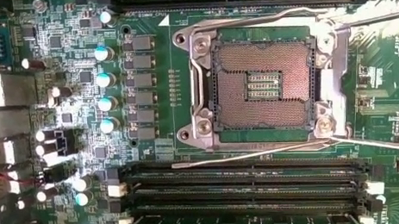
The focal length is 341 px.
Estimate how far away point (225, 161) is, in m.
0.202
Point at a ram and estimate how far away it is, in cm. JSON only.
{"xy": [243, 220], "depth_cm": 19.8}
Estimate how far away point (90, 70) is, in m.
0.201
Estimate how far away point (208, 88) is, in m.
0.197
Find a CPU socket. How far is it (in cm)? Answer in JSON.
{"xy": [261, 85], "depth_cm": 19.5}
